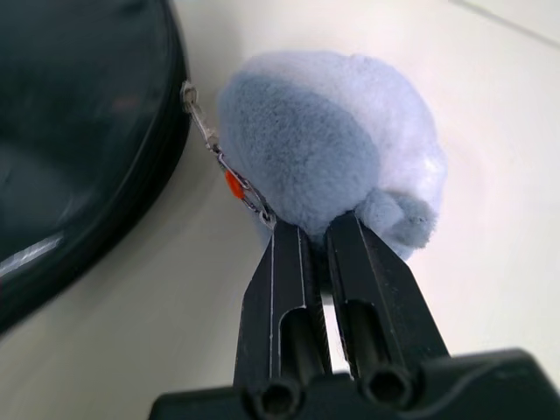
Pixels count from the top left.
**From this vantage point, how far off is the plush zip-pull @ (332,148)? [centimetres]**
8.1 centimetres

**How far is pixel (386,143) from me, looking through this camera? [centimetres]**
9.1 centimetres

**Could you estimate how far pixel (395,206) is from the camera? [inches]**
3.3 inches

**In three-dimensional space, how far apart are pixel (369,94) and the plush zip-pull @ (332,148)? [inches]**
1.0 inches

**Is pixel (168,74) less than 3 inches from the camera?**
Nope

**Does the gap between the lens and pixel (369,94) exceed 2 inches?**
Yep

